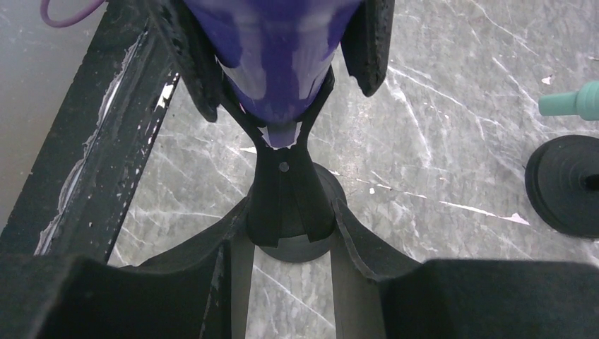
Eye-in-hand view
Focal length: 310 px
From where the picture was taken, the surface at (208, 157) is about 35 cm away.
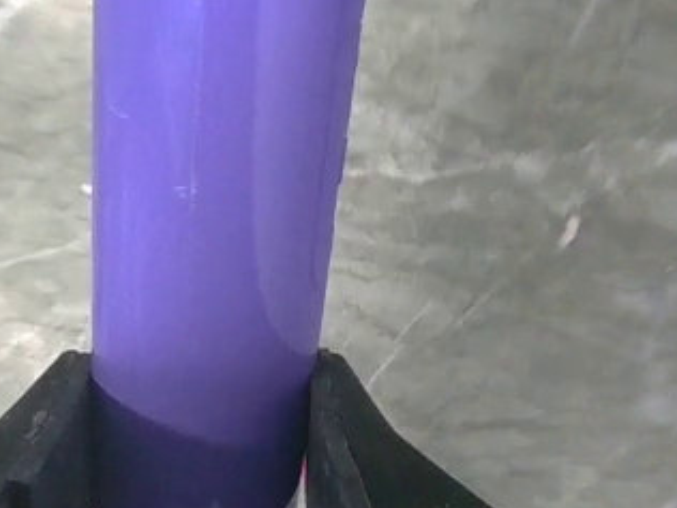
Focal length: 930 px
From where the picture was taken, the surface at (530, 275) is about 25 cm away.
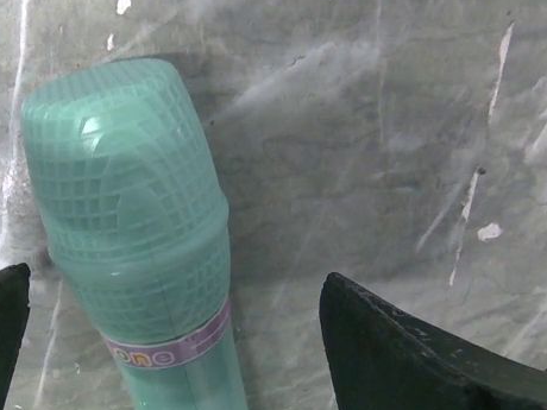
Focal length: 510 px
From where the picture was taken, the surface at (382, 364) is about 10 cm away.
